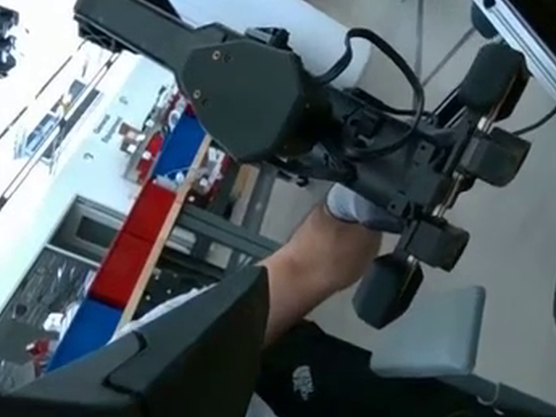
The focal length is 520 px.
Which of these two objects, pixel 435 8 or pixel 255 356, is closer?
pixel 255 356

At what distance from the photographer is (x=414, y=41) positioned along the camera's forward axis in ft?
11.621

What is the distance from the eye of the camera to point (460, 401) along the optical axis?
0.792 m

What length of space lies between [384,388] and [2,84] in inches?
183.86

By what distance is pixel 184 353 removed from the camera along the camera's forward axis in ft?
0.235

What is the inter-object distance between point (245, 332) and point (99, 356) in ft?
0.090

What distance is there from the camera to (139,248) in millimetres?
3038

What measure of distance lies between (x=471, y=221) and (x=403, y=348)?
5.162ft

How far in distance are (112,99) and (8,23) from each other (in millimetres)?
953

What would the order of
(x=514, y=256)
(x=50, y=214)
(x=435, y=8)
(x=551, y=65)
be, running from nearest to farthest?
(x=551, y=65) < (x=514, y=256) < (x=435, y=8) < (x=50, y=214)

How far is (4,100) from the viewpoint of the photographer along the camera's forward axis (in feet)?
15.320

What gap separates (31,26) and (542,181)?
4.234m

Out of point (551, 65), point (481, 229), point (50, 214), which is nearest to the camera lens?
point (551, 65)

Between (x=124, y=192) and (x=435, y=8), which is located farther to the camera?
(x=124, y=192)

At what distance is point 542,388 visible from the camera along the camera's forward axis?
1.364 metres

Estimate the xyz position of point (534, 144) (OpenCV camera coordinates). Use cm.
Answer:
(98.1, -24.7, 187.6)

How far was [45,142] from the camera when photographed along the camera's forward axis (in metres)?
4.825

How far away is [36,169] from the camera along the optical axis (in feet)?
15.690

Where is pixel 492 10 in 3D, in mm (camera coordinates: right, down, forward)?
(194, -180, 447)

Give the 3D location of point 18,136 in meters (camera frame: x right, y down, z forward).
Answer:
(-2.123, -0.609, 4.750)

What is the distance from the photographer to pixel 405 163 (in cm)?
29.3

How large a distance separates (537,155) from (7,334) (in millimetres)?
4075

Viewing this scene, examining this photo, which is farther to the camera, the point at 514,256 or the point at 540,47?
the point at 514,256
